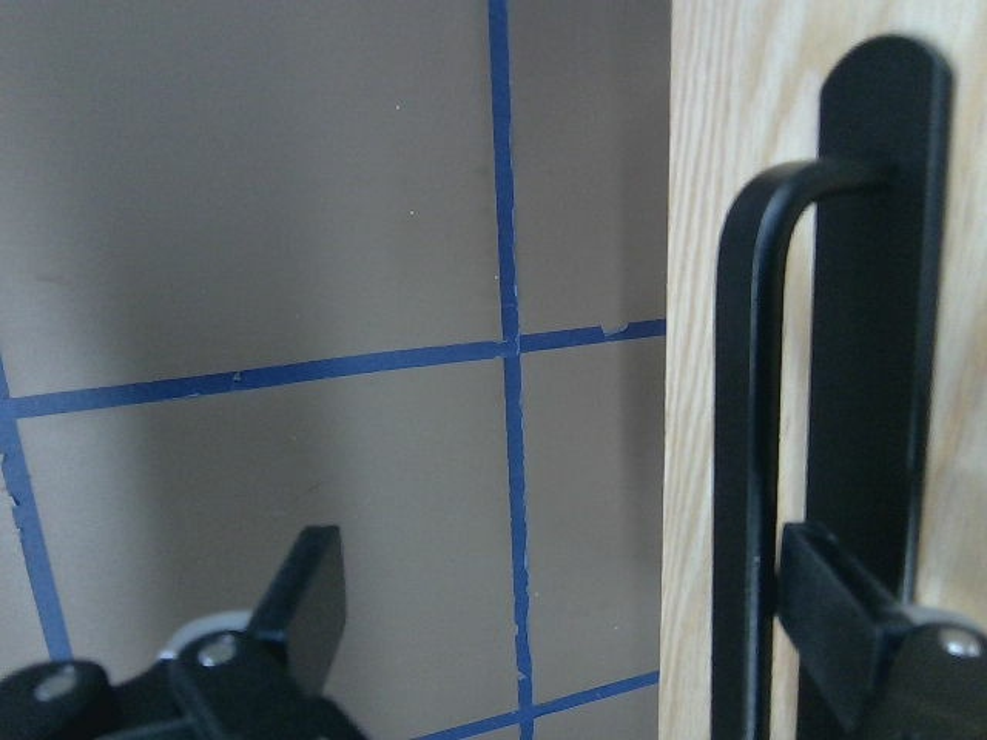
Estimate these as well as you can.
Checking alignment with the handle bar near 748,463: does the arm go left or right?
right
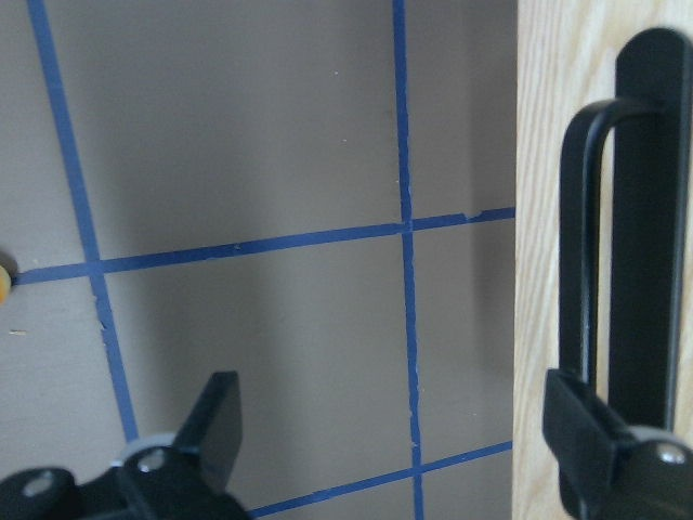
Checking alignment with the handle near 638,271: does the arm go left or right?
right
